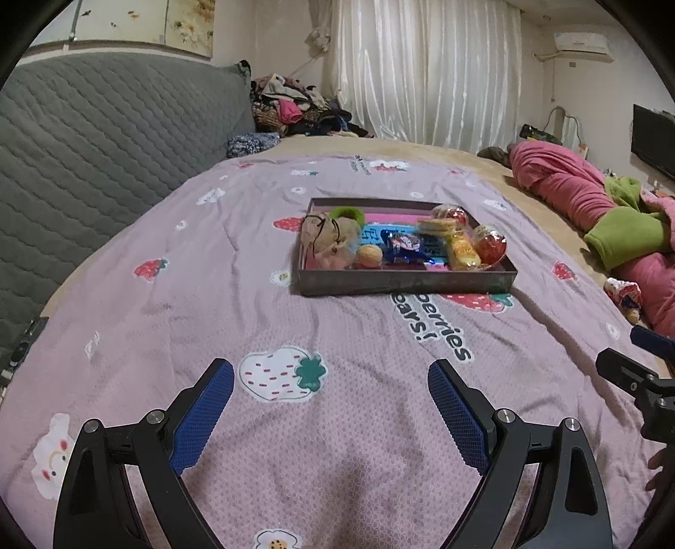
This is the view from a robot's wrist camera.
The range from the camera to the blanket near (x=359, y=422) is 0.181 m.
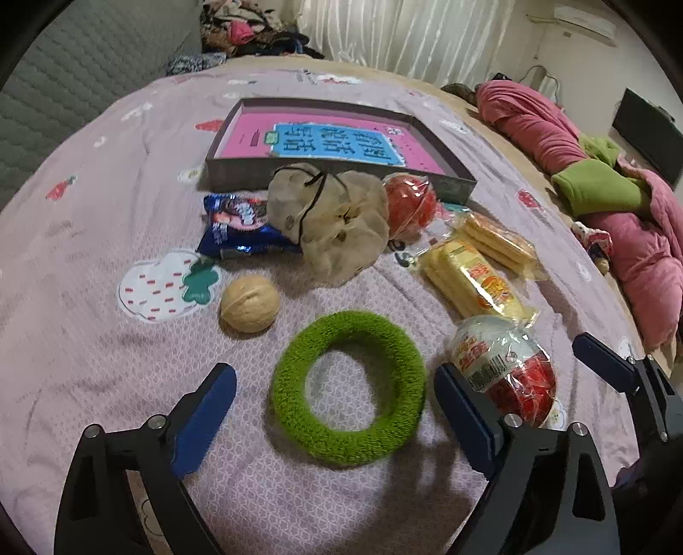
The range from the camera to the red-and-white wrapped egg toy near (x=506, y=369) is 0.096 m.
